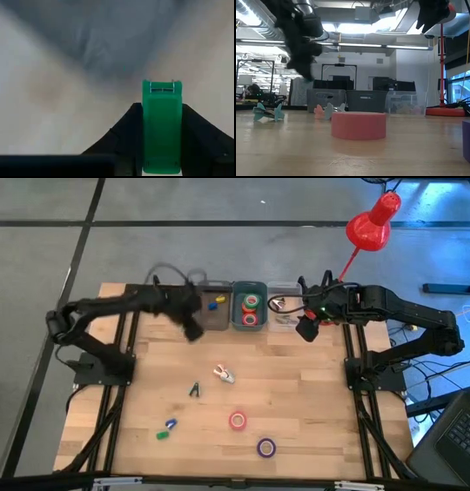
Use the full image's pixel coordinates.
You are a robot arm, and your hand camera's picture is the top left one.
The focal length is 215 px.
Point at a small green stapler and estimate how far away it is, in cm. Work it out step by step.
Pixel: (162, 127)
Edge pixels: (162, 81), (162, 173)
Size in the image = 173 - 81 = 92 px
True size ≈ 3.7 cm
Depth = focal length · true size / size in the image = 215 · 3.7 / 92 = 8.6 cm
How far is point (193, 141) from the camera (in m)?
0.072
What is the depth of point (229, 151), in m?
0.061
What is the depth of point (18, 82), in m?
0.197
